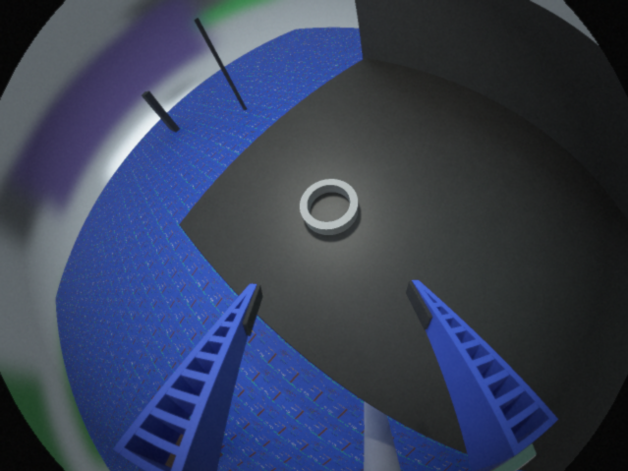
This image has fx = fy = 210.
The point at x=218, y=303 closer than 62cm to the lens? No.
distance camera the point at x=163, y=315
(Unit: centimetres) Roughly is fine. The point at x=163, y=315 is at a depth of 128cm.
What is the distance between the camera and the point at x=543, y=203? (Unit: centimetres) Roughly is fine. From where the picture was taken, the point at x=543, y=203 is about 28cm away.
